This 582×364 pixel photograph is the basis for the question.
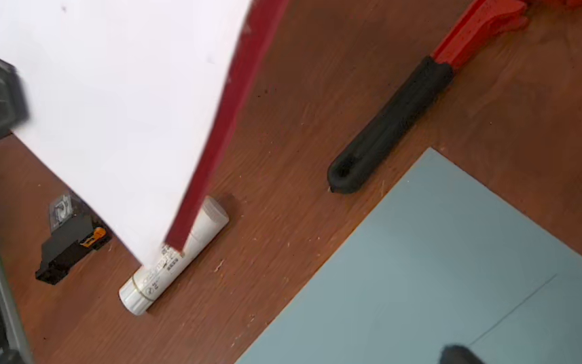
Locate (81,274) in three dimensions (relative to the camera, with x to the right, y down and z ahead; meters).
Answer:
(-0.193, 0.077, 0.410)

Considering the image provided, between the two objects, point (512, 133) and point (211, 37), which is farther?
point (512, 133)

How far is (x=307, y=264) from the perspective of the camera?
0.33 meters

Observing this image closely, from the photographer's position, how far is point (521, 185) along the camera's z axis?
0.29 meters

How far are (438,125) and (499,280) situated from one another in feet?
0.32

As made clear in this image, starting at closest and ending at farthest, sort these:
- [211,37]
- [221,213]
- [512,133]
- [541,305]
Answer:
[211,37]
[541,305]
[512,133]
[221,213]

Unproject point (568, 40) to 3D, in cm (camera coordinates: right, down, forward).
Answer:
(17.3, -8.7, 30.7)

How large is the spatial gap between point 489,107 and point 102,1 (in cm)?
26.7

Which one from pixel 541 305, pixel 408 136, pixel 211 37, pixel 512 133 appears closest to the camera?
pixel 211 37

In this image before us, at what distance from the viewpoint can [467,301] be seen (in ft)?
0.92

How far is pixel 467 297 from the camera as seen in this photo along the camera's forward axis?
28.0 cm

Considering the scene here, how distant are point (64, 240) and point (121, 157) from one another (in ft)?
1.05

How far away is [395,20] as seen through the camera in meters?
0.37

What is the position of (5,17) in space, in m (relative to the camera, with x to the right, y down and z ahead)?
(-0.090, -0.048, 0.128)

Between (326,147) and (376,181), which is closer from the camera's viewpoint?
(376,181)

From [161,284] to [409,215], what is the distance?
185 millimetres

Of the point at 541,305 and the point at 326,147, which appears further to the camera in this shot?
the point at 326,147

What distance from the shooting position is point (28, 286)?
433 mm

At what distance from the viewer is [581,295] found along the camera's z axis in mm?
260

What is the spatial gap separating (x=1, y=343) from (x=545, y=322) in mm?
425

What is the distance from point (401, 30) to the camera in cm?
36.1

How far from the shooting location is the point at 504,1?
1.021 ft

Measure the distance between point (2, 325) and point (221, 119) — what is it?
16.58 inches
